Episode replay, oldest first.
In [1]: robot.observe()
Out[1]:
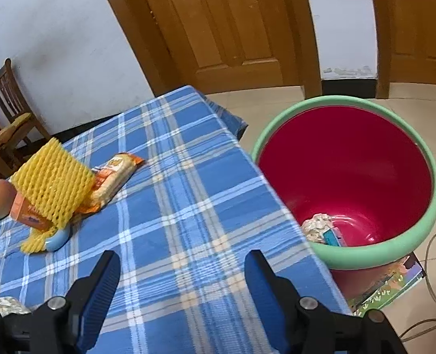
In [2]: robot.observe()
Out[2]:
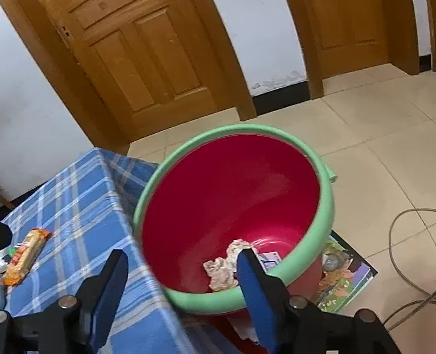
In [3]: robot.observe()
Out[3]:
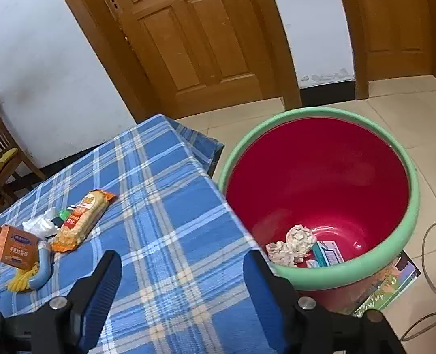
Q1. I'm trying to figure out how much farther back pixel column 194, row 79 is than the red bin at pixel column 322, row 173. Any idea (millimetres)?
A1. 1111

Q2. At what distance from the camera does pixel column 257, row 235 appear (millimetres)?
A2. 402

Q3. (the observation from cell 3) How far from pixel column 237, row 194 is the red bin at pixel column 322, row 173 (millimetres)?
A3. 157

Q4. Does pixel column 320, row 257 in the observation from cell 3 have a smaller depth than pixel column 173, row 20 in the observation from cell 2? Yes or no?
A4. yes

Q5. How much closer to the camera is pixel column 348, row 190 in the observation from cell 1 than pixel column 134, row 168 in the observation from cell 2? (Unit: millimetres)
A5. 127

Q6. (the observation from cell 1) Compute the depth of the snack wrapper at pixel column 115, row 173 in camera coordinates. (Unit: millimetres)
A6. 280

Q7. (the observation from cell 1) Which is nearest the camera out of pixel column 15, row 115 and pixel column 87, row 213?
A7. pixel column 87, row 213

